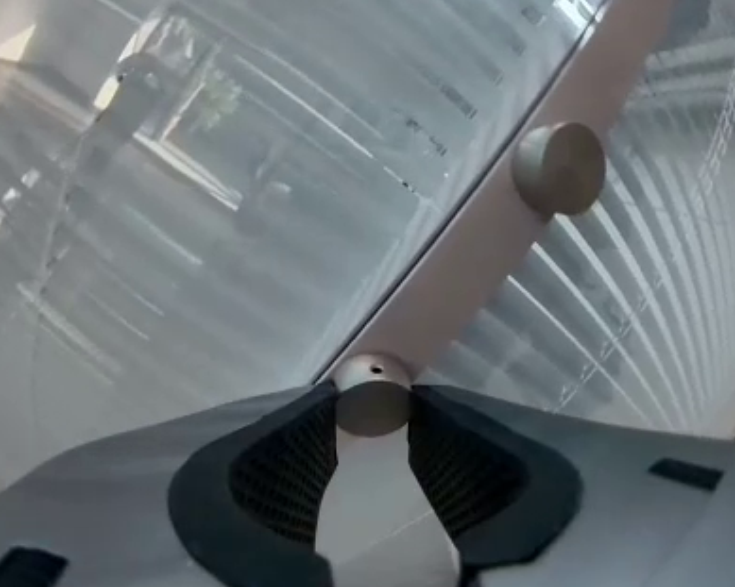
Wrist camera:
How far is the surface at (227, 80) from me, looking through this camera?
approximately 10.2 centimeters
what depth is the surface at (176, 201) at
approximately 11.8 centimeters
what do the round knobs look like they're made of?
they look like brushed metal.
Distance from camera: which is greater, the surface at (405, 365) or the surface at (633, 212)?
the surface at (633, 212)
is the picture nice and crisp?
no, it's a bit soft and hazy, with blurry reflections and streaks.
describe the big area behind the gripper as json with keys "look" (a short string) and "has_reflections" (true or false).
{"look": "pale, shiny and glass-like with lots of streaks", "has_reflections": true}
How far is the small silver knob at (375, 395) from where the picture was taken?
approximately 10.7 centimeters
